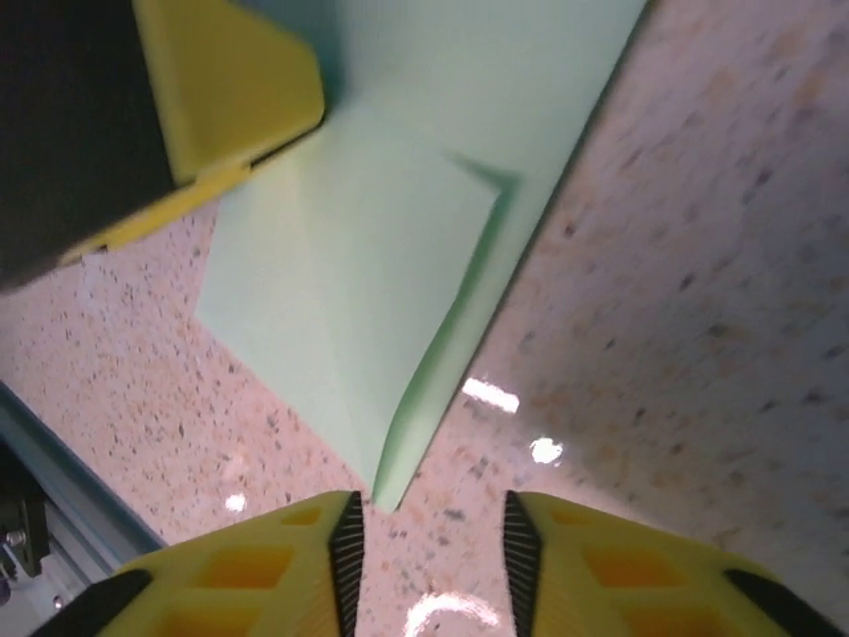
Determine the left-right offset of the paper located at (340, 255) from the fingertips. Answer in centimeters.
Left 2.3 cm
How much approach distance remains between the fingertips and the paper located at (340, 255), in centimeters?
5.7 cm
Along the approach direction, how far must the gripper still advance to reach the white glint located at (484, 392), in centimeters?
2.7 cm
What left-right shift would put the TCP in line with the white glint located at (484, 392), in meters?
Right 0.011 m
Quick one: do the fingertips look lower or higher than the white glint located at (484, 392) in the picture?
Lower
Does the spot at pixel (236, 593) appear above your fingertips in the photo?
No
